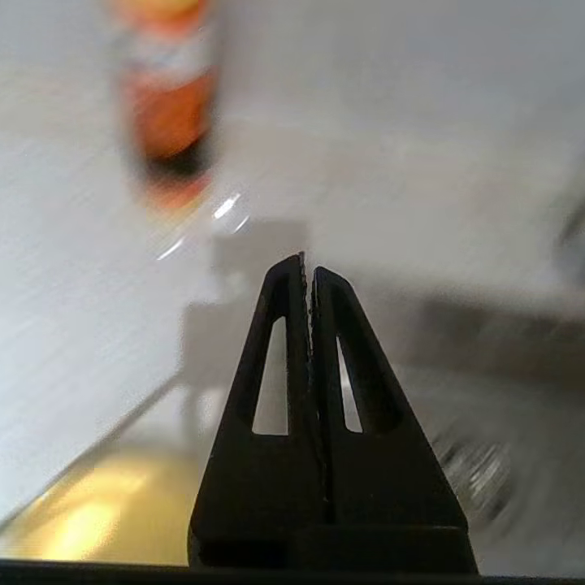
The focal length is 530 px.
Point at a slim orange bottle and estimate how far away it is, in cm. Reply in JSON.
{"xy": [169, 55], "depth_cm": 26.2}
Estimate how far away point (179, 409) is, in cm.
35.5
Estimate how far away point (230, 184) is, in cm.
43.1
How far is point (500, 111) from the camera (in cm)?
39.8
